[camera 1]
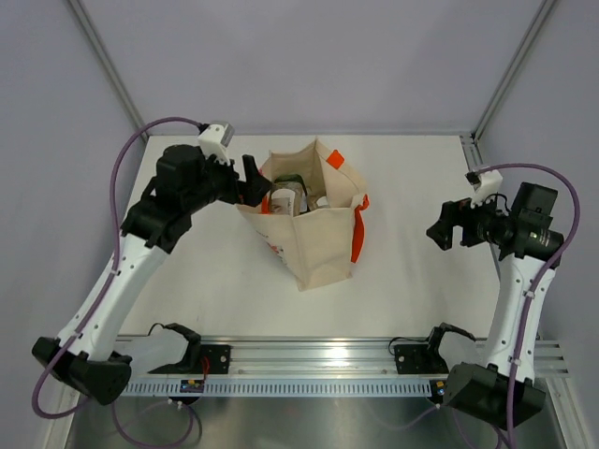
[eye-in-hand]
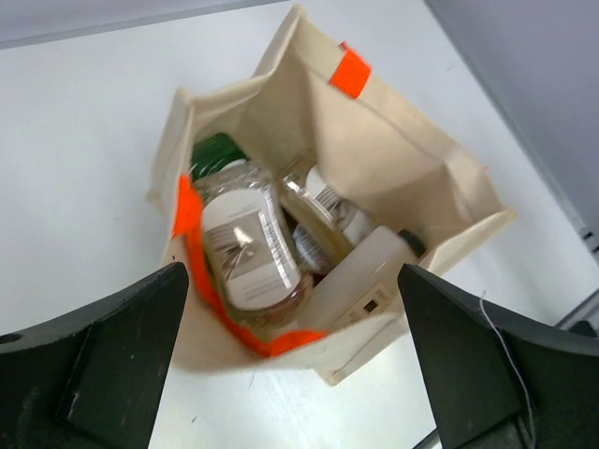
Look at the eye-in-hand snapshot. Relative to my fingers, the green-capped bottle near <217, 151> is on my left.
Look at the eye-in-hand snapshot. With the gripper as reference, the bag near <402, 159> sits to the right.
